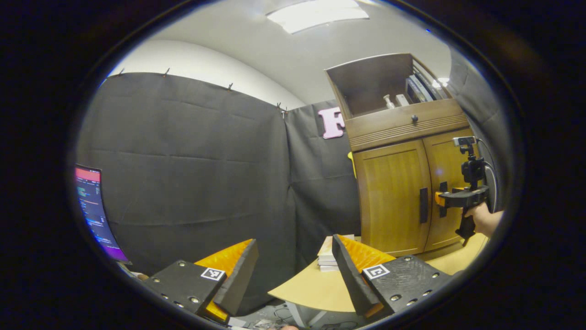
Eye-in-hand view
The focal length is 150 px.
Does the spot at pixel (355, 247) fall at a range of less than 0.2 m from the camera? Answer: Yes.
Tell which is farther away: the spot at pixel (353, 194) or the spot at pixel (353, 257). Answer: The spot at pixel (353, 194).
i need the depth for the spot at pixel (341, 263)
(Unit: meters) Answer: About 0.090 m.
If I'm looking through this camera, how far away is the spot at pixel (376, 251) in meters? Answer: About 0.085 m.
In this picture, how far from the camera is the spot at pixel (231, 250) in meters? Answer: About 0.099 m.
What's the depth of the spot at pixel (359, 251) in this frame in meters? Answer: About 0.091 m.
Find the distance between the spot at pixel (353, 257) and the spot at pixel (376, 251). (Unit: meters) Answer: About 0.021 m.
